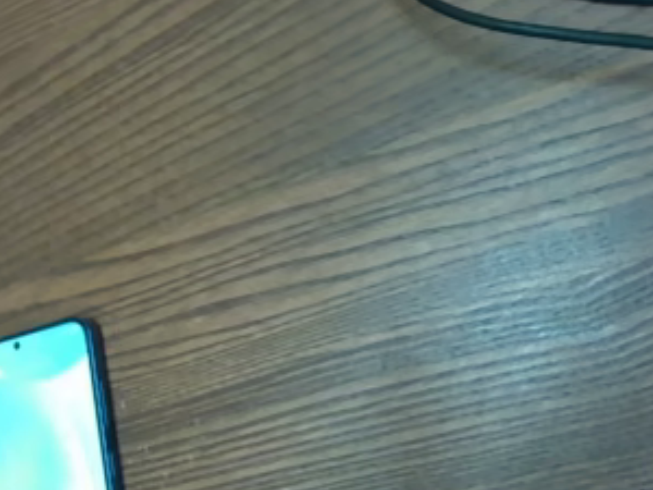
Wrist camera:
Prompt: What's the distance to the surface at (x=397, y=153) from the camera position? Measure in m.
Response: 0.282 meters.

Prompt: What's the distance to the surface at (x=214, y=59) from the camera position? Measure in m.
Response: 0.315 meters.

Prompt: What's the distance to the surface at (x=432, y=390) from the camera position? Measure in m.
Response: 0.263 meters.

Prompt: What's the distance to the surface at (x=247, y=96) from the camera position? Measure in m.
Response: 0.307 meters.

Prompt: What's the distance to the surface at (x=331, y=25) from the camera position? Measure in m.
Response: 0.301 meters.

